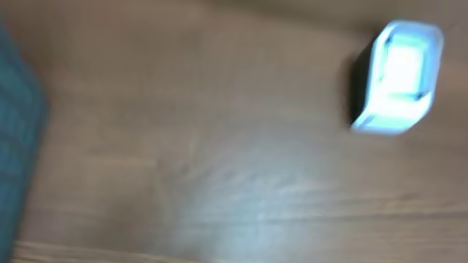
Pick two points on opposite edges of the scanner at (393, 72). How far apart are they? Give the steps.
Real size: about 15.2 cm
Edges: (384, 133), (402, 21)
Size in the image = sqrt((402 - 384)^2 + (133 - 21)^2) = 113 px
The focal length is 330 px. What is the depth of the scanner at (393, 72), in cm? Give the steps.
Distance from the camera = focal length * real size / size in the image = 330 * 15.2 / 113 = 44.4 cm
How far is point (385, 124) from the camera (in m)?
0.464
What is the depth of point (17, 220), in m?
0.365
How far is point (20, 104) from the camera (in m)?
0.329
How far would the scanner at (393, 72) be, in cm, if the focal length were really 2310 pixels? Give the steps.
Distance from the camera = focal length * real size / size in the image = 2310 * 15.2 / 113 = 310.7 cm
